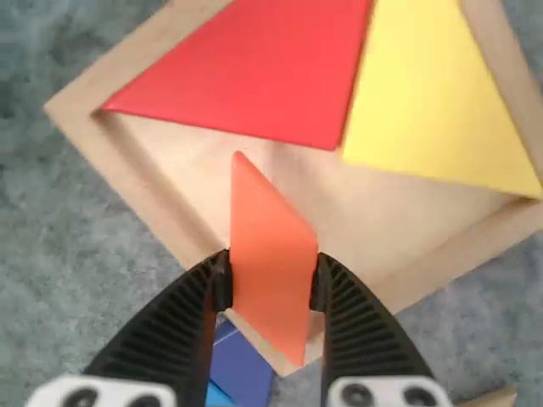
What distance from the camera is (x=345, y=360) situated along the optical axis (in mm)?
82

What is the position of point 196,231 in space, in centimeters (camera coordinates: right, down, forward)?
(-2.5, 1.2, 13.5)

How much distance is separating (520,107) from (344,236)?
0.217 feet

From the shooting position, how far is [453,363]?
16.6cm

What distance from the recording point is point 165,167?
0.127m

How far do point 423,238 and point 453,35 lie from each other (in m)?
0.067

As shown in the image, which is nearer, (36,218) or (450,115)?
(450,115)

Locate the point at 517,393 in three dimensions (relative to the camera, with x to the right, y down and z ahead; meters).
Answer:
(0.114, 0.089, 0.174)

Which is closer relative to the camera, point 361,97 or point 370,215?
point 361,97

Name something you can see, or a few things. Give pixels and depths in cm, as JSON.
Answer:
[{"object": "tray", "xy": [137, 181], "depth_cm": 12.3}, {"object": "yellow triangle", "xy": [433, 111], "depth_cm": 11.3}, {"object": "red triangle", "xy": [255, 71], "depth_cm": 11.2}]

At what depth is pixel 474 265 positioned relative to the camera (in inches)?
5.24

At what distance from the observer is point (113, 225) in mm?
138

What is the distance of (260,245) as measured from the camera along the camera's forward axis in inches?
4.26

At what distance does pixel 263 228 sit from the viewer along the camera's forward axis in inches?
4.18

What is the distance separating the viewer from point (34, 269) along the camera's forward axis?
14.4cm

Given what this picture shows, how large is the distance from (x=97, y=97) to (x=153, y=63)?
2.0 cm

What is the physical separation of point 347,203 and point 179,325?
0.069 metres
